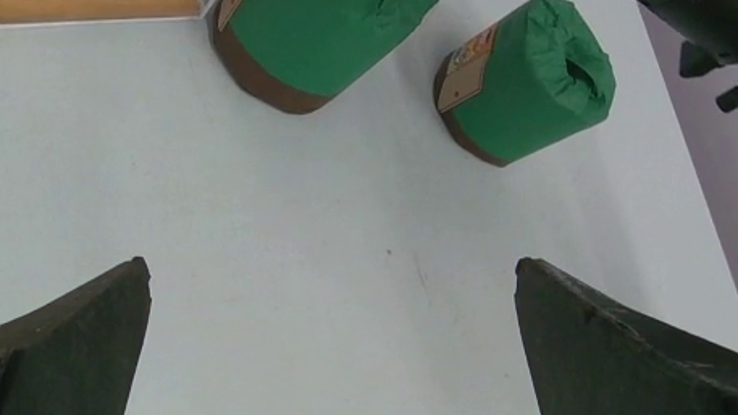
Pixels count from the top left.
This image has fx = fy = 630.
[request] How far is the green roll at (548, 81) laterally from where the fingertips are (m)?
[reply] 0.165 metres right.
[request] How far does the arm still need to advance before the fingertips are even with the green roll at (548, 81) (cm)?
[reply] Roughly 28.9 centimetres.
